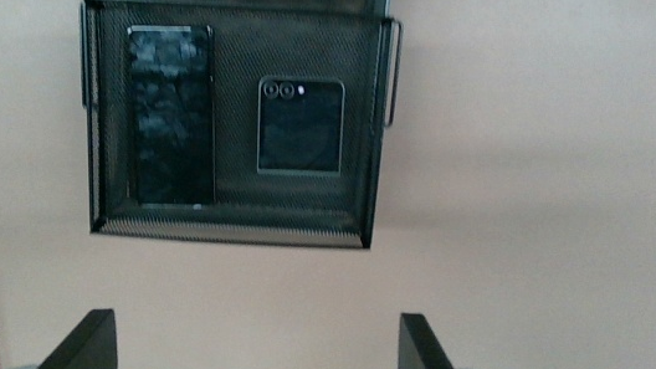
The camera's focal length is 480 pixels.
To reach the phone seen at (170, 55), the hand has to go left.
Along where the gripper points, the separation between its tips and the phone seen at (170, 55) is 0.258 m.
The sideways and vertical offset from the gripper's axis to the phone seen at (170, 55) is 0.091 m to the left and 0.111 m up.
